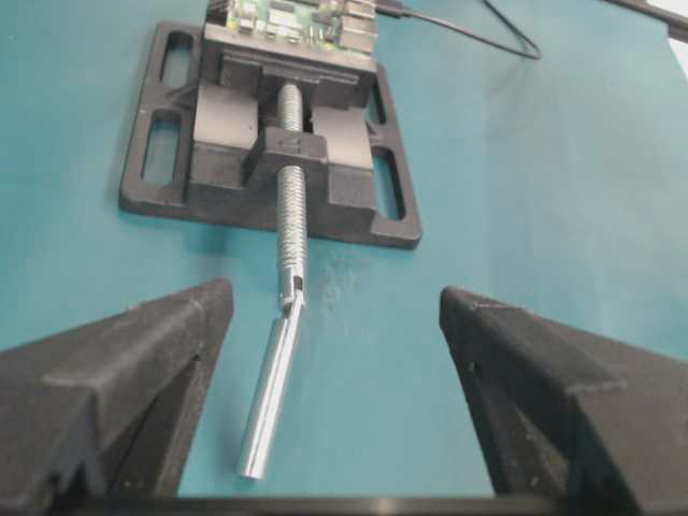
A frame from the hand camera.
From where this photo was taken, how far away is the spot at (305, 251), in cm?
I'd estimate 30.5cm.
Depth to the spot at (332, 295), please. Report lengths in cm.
Around 36.7cm.
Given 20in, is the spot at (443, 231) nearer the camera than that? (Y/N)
Y
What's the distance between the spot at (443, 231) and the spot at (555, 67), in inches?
approx 11.8in
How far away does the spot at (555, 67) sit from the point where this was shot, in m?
That's 0.637m.
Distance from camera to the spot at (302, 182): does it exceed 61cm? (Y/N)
N
